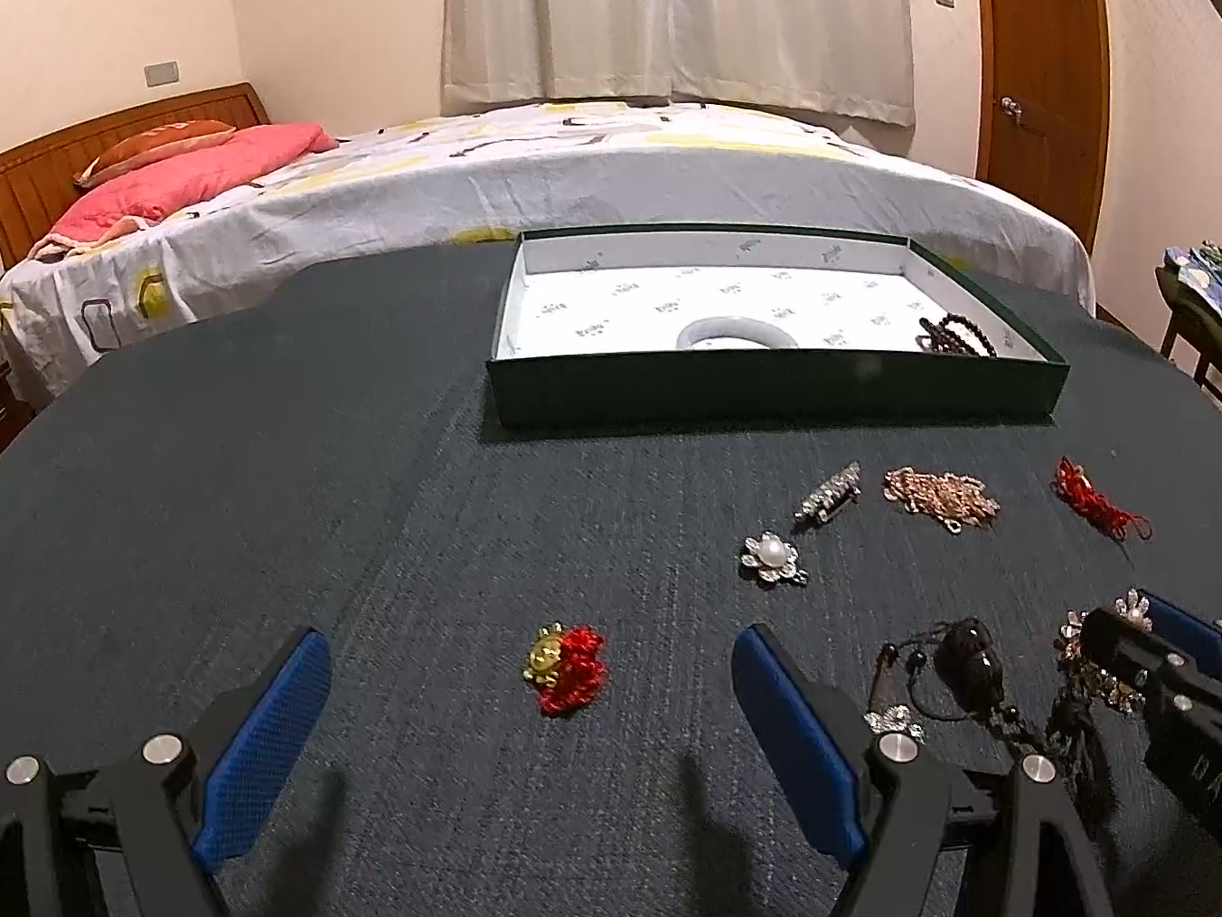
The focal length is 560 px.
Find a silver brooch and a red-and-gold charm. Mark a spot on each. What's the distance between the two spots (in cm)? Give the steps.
Silver brooch: at (767, 556), depth ~ 17.2 cm
Red-and-gold charm: at (561, 666), depth ~ 14.4 cm
Difference across the image ~ 7.4 cm
Depth difference = 17.2 - 14.4 = 2.8 cm
Total distance = sqrt(difference across the image**2 + depth difference**2) = sqrt(7.4**2 + 2.8**2) = 7.9 cm
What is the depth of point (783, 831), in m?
0.110
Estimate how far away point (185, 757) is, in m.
0.064
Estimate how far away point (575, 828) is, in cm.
12.0
